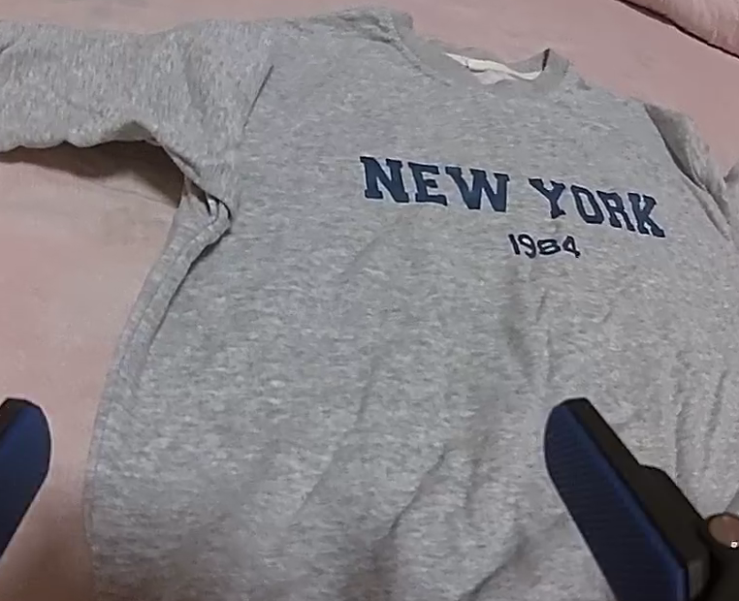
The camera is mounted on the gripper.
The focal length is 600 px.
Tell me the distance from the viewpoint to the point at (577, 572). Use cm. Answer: It's roughly 20.6 centimeters from the lens.
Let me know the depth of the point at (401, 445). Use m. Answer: I'd say 0.239 meters.
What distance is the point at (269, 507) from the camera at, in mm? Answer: Its depth is about 206 millimeters.
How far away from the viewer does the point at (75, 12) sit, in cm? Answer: The depth is 35.4 centimeters.
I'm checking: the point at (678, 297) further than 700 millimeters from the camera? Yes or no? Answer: no
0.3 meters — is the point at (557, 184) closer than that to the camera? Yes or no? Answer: no
